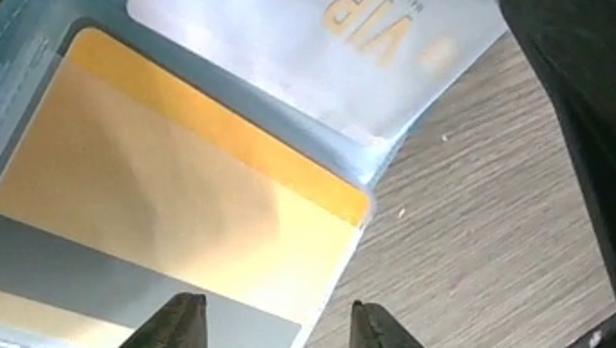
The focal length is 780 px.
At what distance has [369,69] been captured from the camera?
0.169 m

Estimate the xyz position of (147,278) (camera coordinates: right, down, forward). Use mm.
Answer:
(-32, 21, 154)

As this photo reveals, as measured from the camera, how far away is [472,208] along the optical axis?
0.236 metres

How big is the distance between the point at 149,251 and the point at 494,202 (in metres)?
0.125

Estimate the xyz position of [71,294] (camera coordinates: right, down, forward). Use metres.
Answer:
(-0.045, 0.023, 0.146)

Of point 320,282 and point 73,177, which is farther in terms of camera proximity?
point 320,282

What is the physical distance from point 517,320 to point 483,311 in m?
0.023

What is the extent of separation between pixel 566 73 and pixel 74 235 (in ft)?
0.337

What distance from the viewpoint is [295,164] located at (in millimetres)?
169

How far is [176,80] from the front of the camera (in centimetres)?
14.2

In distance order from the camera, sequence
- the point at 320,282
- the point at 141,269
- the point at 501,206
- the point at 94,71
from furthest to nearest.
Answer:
the point at 501,206
the point at 320,282
the point at 141,269
the point at 94,71

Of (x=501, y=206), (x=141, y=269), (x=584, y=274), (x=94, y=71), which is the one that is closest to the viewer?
(x=94, y=71)

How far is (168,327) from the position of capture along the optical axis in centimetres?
12.3

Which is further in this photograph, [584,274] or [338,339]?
[584,274]

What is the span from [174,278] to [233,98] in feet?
0.127

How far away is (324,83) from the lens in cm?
16.4

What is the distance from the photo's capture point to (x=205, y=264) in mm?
162

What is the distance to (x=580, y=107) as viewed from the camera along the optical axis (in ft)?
0.532

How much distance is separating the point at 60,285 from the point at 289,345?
0.212 feet

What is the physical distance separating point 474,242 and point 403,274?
0.029 metres

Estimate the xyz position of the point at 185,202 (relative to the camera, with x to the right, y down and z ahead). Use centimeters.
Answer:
(-2.4, 0.6, 15.3)

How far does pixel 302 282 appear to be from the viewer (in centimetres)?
18.2
